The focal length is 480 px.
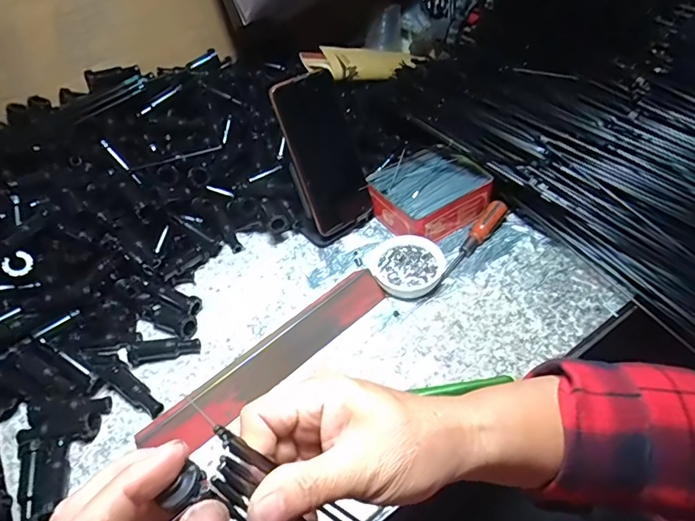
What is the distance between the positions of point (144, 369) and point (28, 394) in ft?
0.334

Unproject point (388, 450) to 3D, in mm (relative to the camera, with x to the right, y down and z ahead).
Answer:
(19, 88, 222)

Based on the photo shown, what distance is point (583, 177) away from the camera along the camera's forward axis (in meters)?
0.498

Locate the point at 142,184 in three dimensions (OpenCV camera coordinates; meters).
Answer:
(-0.238, -0.088, 0.554)

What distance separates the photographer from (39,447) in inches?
15.91

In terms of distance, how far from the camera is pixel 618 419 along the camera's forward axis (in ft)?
0.898

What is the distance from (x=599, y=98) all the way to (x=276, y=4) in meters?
0.393

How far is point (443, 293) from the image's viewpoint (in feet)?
1.637

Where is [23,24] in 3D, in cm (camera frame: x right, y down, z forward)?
(-38.1, -27.8, 56.3)

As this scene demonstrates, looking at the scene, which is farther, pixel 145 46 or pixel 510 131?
pixel 145 46

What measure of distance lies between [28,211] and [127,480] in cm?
44.0

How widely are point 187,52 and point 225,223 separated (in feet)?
0.926

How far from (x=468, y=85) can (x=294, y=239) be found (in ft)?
0.937

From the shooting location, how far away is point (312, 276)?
21.01 inches

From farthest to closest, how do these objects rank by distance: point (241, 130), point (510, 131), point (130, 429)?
point (241, 130) > point (510, 131) > point (130, 429)

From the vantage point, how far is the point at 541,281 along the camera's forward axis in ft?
1.640

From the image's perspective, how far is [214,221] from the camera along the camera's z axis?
1.894 feet

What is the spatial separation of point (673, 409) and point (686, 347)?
7.35 inches

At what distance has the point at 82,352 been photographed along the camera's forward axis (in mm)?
472

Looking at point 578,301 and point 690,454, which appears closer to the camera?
point 690,454

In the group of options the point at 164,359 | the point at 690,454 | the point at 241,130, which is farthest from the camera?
the point at 241,130

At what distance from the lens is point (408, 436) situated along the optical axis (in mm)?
226

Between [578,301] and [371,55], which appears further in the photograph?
[371,55]
